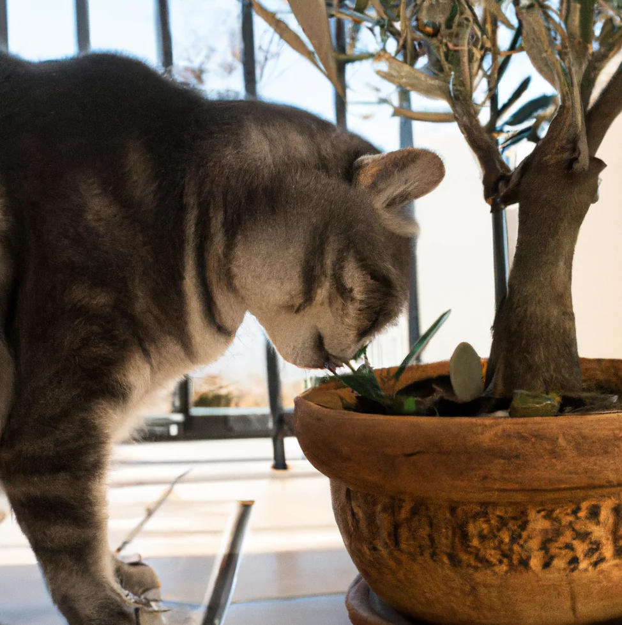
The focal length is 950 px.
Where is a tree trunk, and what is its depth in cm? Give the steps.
Position in the image: (542, 282)
Opposite edges: (527, 389), (559, 155)
Span in the image = sqrt((559 - 527)^2 + (389 - 155)^2) = 236 px
Real span: about 13.0 cm
Depth = focal length * real span / span in the image = 950 * 13.0 / 236 = 52.3 cm
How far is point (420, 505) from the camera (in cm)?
48.1
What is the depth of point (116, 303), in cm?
53.9
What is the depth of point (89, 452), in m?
0.54
